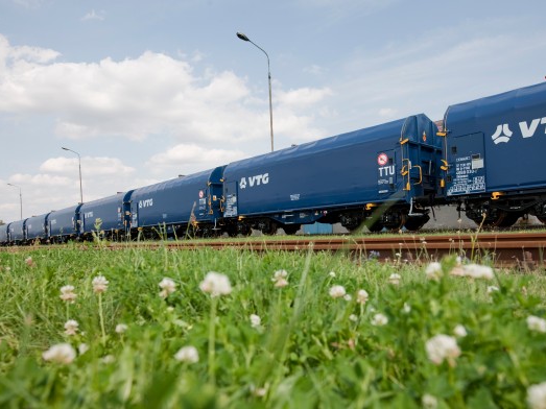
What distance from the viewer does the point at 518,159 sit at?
9.61 m

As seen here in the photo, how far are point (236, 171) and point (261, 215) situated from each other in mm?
2832

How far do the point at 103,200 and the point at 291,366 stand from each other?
28.7 metres

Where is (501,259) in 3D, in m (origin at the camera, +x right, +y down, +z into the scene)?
(3.57, 0.86, 5.88)

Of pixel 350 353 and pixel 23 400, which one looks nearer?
pixel 23 400

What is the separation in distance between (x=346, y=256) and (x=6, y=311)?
4518mm

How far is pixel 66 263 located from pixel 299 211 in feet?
32.2

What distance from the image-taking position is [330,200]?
43.7 feet

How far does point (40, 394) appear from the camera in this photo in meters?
1.39

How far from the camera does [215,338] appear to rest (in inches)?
73.2

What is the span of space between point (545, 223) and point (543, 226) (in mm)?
101

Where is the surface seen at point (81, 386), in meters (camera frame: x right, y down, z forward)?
(-0.76, 0.73, 1.60)

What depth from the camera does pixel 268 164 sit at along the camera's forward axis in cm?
1582

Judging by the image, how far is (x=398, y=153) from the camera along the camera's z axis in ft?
37.9

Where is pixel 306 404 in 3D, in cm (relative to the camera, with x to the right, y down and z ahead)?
(11, 66, 128)

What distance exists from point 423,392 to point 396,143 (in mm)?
11014

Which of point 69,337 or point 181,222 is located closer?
point 69,337

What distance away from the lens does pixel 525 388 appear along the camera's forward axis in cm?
136

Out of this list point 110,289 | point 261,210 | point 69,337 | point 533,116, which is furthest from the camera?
point 261,210

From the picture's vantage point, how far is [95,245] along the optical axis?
25.5ft

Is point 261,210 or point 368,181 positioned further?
point 261,210

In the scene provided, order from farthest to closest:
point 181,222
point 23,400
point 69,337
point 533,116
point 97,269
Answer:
point 181,222
point 533,116
point 97,269
point 69,337
point 23,400

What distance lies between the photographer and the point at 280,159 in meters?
15.3
